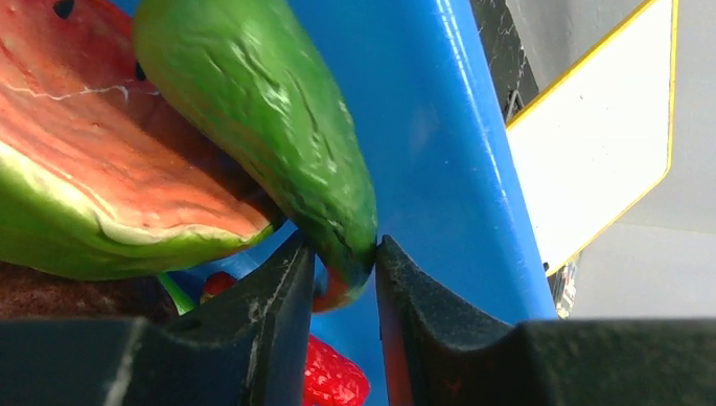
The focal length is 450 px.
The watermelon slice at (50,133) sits 6.9 cm from the camera.
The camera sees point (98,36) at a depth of 8.8 cm.
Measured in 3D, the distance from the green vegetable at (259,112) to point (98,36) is 4.0 cm.
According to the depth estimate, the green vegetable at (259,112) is 7.9 cm from the camera.
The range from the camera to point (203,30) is 7.0 cm.
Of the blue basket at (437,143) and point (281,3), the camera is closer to point (281,3).
